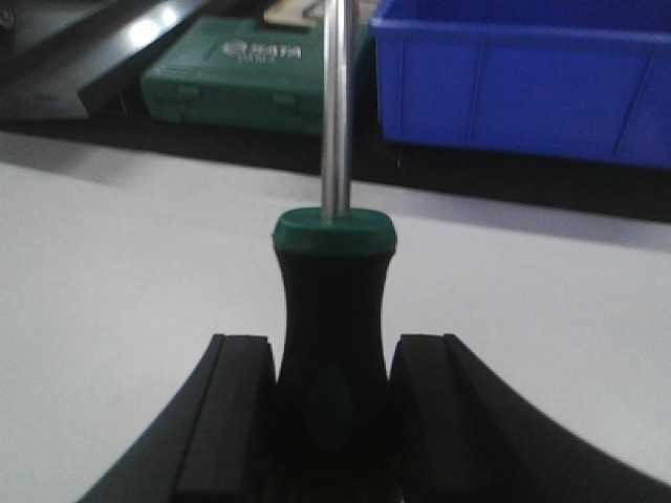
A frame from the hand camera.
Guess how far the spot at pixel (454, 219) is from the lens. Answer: About 70.2 centimeters.
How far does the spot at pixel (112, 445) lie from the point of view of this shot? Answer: About 48.6 centimeters.
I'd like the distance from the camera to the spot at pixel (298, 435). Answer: About 8.0 centimeters.
